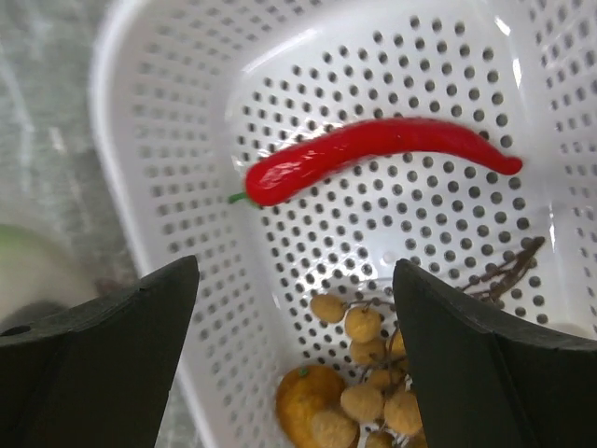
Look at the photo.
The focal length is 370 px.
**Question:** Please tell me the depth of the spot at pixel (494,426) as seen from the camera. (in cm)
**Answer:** 7.0

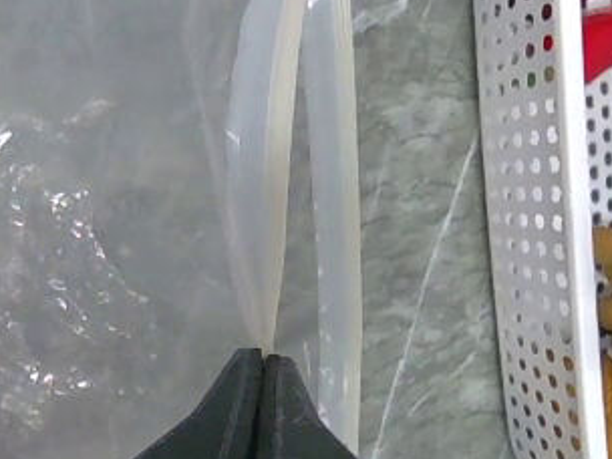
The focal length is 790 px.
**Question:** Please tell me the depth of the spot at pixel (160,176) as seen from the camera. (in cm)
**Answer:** 30.6

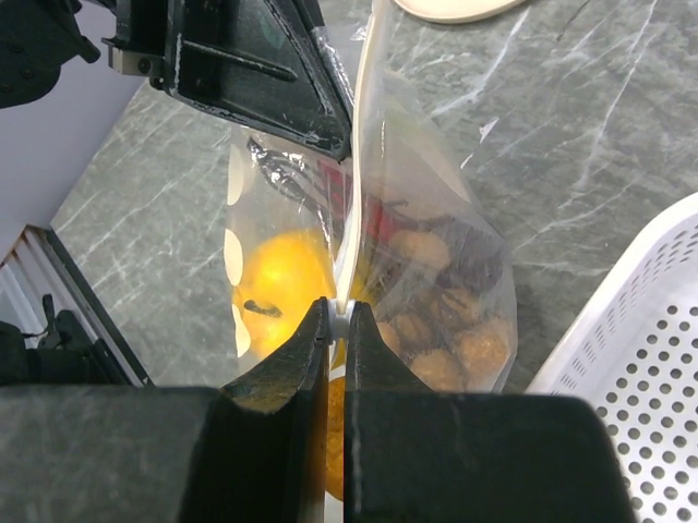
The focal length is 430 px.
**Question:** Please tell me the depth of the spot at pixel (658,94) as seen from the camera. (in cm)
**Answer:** 32.5

